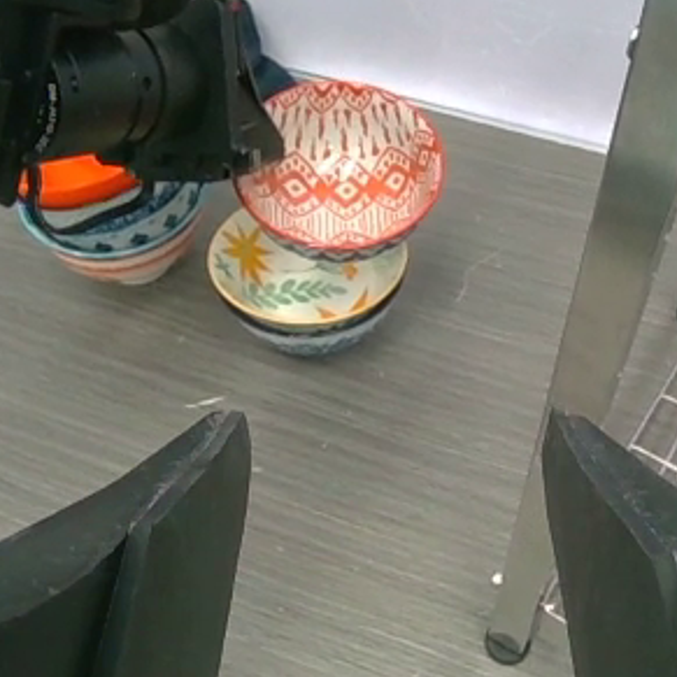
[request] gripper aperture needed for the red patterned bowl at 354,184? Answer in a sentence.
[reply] The span of the red patterned bowl at 354,184 from edge to edge is 91 millimetres.
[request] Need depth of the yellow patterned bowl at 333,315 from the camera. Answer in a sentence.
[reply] The range from the camera to the yellow patterned bowl at 333,315 is 576 millimetres.
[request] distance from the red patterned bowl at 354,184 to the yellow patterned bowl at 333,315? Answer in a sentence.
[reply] The distance of the red patterned bowl at 354,184 from the yellow patterned bowl at 333,315 is about 89 millimetres.
